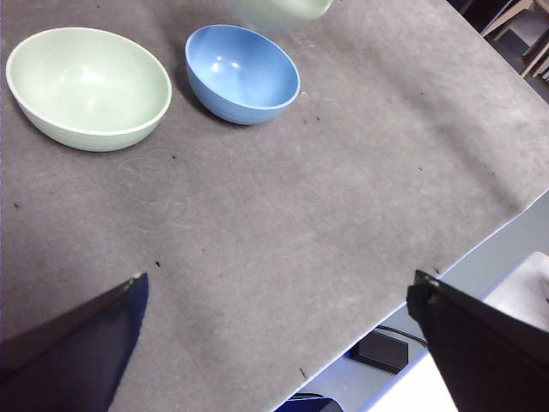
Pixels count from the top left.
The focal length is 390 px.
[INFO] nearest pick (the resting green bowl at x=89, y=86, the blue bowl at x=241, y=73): The resting green bowl
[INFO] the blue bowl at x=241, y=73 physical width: 13.7 centimetres
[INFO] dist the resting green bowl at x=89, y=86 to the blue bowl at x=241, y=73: 18.2 centimetres
